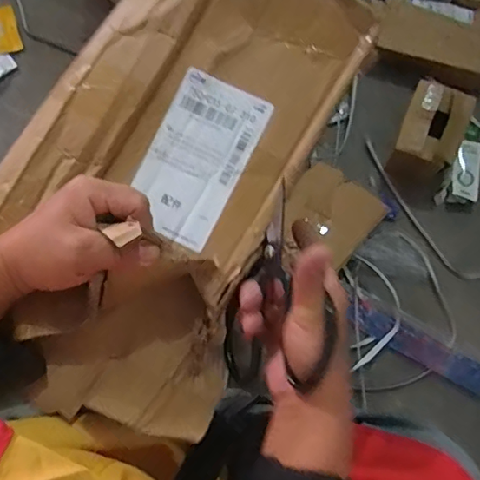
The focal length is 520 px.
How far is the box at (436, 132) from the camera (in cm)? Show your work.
Edges: (444, 85), (405, 184)
Real size ≈ 18.0 cm
Size in pixels = √((444 - 405)² + (184 - 85)²) = 106 px
Depth = focal length × real size / size in pixels = 520 × 18.0 / 106 = 88.3 cm
